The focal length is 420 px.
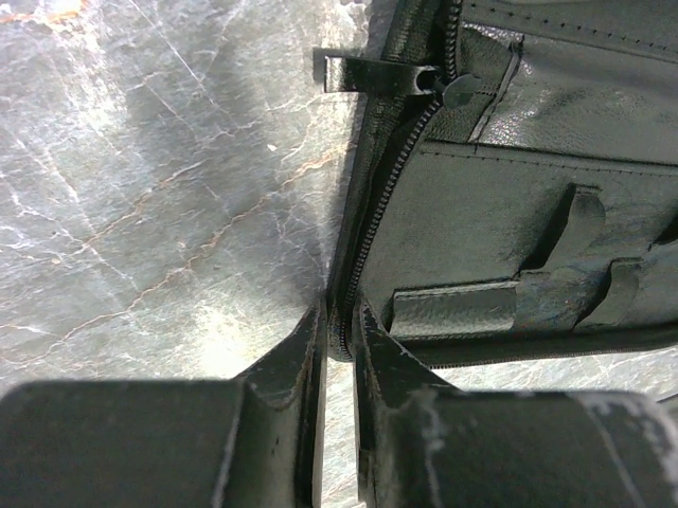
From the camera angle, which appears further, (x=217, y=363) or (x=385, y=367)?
(x=217, y=363)

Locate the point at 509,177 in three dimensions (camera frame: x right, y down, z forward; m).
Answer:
(0.055, -0.026, 0.138)

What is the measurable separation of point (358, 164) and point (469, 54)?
41 mm

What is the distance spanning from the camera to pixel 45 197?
0.338 ft

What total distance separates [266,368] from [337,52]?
7.8 centimetres

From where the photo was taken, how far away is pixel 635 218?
0.547 feet

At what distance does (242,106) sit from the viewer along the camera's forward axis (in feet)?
0.343

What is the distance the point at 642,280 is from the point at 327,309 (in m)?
0.154

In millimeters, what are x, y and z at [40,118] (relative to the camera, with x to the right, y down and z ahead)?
(-69, -31, 93)

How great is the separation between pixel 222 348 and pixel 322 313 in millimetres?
44

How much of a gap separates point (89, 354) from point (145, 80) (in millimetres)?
90

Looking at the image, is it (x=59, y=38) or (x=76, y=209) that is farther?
(x=76, y=209)

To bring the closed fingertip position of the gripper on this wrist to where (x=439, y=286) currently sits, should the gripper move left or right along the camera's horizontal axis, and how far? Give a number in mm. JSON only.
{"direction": "right", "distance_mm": 38}

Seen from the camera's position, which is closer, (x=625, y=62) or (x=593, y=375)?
(x=625, y=62)

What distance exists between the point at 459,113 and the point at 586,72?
4.0 centimetres

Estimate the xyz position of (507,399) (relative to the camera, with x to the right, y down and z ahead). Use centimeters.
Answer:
(1.3, 1.2, 3.4)

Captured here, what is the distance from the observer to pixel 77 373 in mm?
137

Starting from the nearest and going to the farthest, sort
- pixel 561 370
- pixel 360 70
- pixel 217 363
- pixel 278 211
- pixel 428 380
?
pixel 428 380, pixel 360 70, pixel 278 211, pixel 217 363, pixel 561 370

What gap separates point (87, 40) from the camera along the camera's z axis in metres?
0.088

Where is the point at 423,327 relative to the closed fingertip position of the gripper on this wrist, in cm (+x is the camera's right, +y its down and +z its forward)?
(3.3, 1.0, 1.5)

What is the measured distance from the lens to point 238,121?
106mm

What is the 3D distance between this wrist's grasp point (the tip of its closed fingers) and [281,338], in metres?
0.026

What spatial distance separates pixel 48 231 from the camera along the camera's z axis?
0.108m

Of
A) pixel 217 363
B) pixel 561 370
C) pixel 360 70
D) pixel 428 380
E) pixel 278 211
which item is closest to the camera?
pixel 428 380

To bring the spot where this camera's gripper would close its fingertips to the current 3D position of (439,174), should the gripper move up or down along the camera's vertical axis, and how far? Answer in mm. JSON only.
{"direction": "up", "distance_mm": 44}

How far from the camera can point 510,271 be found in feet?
0.547

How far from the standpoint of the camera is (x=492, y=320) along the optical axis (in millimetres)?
174
